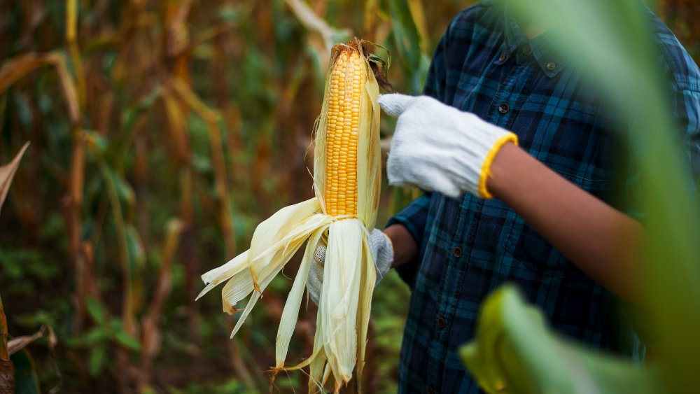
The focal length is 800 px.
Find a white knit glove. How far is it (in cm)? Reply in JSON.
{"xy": [440, 147], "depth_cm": 75.8}
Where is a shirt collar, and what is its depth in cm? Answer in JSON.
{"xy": [533, 47], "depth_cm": 91.6}
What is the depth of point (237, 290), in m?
0.94
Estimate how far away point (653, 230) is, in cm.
53.9
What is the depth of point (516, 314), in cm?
58.2
